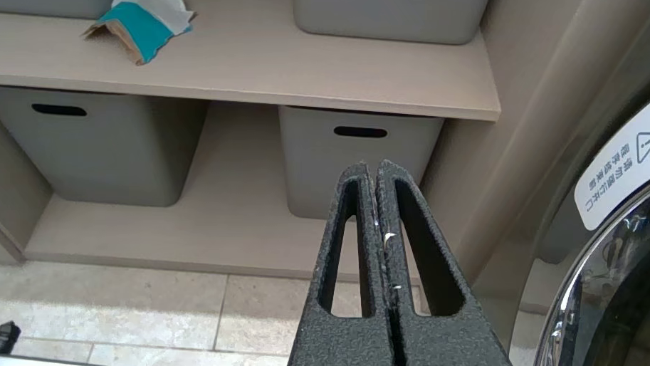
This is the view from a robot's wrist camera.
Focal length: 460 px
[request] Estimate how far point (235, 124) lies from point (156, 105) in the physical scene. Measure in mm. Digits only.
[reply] 319
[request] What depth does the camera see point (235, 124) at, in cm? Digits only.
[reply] 108.2
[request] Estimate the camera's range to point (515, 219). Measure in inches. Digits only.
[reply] 22.1
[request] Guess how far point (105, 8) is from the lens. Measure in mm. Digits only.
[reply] 601
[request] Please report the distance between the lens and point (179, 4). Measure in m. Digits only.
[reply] 0.601
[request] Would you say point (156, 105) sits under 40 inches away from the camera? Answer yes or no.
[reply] Yes.
